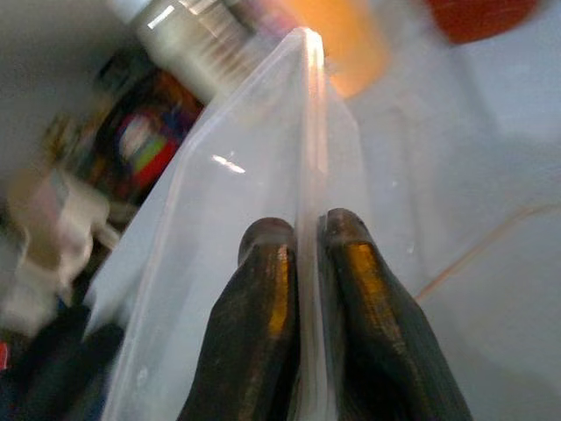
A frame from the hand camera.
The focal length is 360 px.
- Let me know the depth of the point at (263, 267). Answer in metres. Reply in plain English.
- The estimated depth of the point at (263, 267) from the camera is 0.069 metres.
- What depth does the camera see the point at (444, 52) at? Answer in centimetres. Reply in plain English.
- The distance between the lens and the point at (444, 52) is 17.5 centimetres.
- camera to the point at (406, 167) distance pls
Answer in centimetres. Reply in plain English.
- The depth of the point at (406, 167) is 15.4 centimetres.
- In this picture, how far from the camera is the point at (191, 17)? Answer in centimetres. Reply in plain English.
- From the lens, the point at (191, 17) is about 24.4 centimetres away.
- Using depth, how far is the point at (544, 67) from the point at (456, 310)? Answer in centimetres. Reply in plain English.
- In the real scene, the point at (544, 67) and the point at (456, 310) are separated by 9.8 centimetres, point to point.
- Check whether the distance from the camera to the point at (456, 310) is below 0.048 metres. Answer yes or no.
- no
